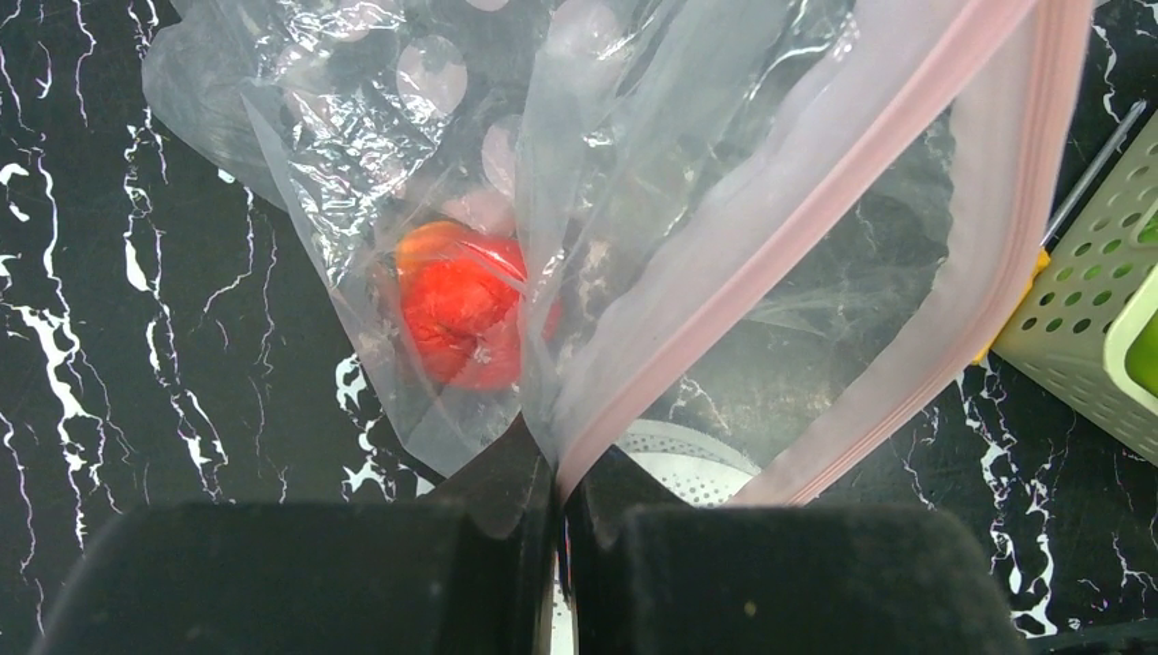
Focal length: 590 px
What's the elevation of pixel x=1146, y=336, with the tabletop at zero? 8.1 cm
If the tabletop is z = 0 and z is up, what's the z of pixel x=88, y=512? 0.0 cm
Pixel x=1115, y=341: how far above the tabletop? 8.4 cm
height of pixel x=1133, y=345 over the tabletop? 7.7 cm
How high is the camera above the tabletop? 30.8 cm
